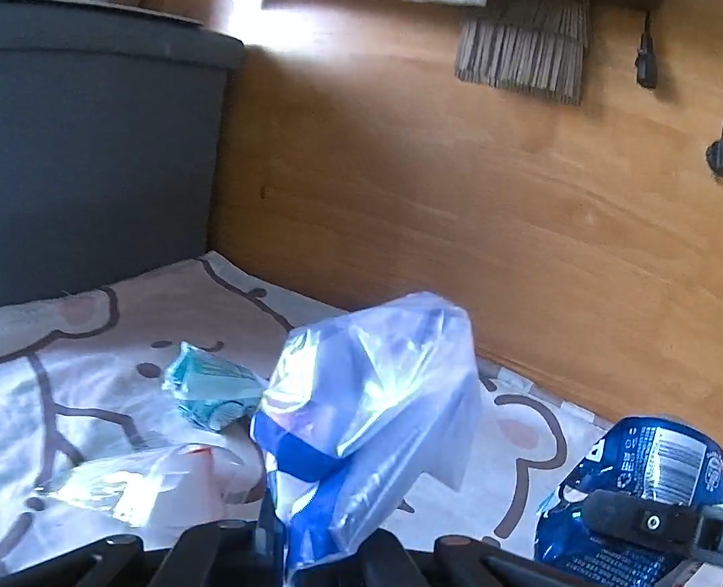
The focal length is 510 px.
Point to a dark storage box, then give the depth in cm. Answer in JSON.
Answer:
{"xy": [55, 162], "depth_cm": 44.1}

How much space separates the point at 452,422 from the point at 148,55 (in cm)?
55.5

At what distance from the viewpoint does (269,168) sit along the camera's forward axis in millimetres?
645

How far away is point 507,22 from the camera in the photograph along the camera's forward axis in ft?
1.458

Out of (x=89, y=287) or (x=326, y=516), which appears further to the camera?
(x=89, y=287)

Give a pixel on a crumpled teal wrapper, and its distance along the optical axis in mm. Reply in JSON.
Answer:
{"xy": [211, 395], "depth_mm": 351}

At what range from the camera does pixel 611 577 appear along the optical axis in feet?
0.546

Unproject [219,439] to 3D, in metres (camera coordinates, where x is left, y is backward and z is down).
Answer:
(0.109, -0.369, 0.112)

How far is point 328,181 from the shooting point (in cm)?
61.2

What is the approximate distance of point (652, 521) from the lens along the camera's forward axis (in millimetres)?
149

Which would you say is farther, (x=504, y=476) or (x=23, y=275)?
(x=23, y=275)

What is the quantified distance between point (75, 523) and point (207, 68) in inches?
21.52

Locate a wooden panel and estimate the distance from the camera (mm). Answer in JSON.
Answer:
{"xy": [495, 196], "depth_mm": 523}

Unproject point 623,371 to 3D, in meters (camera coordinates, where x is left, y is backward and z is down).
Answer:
(-0.282, -0.487, 0.070)

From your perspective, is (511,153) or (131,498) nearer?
(131,498)

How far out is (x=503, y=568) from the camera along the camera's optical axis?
77 mm

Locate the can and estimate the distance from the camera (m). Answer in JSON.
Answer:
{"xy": [651, 466], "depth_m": 0.184}

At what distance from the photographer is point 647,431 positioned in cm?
19.4

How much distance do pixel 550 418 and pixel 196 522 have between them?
371 mm

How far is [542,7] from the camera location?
1.394 feet

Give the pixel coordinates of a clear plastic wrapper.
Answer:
[143,487]

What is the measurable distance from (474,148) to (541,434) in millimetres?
302
